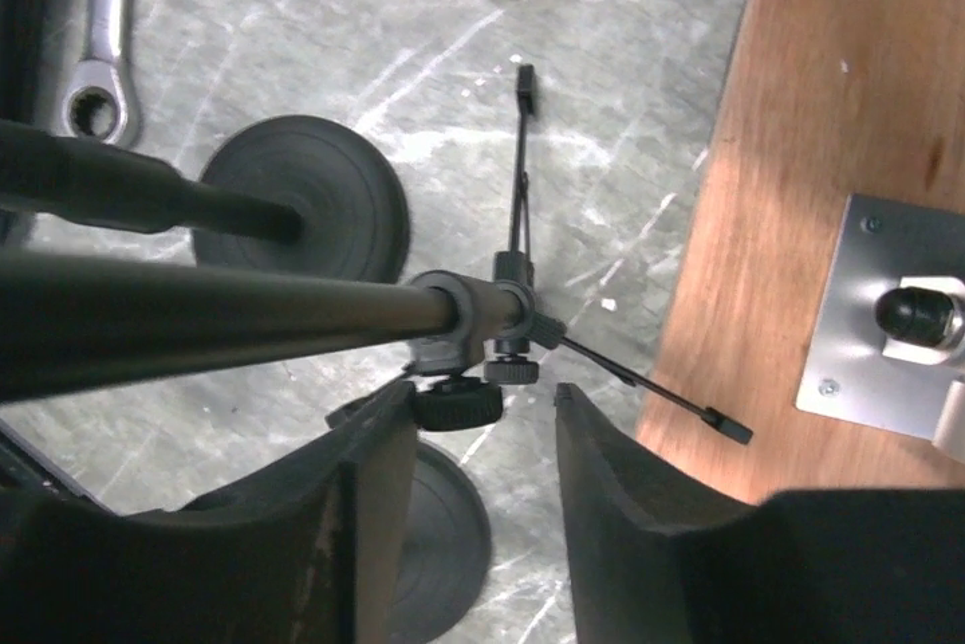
### Would the small metal bracket at x=881, y=392 get closer to the centre if the camera's view shifted left?
no

### Where would you grab the wooden board at x=891, y=101, its left or right side, to pull it out toward the nearest side edge of the image?
right

